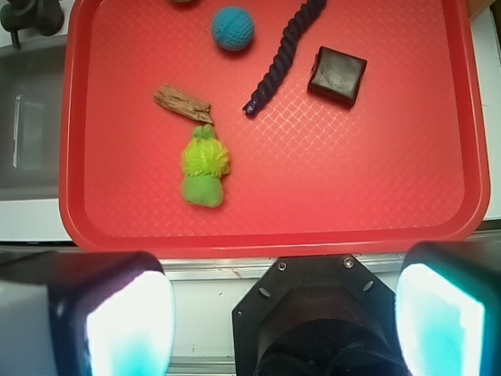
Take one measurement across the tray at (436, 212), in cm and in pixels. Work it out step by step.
True span ≈ 41.0 cm
Opposite edges: (63, 114), (478, 96)
Span in the image = √((478 − 63)² + (114 − 96)²) = 415 px
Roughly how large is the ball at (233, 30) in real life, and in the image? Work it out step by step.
True span ≈ 3.9 cm
Opposite edges: (233, 6), (233, 51)
Span in the image = 51 − 6 = 45 px
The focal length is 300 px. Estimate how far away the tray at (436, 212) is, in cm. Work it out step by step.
Depth = focal length × true span ÷ span in the image = 300 × 41.0 ÷ 415 = 29.6 cm
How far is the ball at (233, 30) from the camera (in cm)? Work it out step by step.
Depth = focal length × true span ÷ span in the image = 300 × 3.9 ÷ 45 = 26.0 cm
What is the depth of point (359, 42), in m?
0.297
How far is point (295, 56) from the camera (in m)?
0.298
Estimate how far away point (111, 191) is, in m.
0.295
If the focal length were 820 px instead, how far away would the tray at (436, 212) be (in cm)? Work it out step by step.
Depth = focal length × true span ÷ span in the image = 820 × 41.0 ÷ 415 = 81.0 cm
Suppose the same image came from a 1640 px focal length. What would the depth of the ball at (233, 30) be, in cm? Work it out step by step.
Depth = focal length × true span ÷ span in the image = 1640 × 3.9 ÷ 45 = 142.1 cm
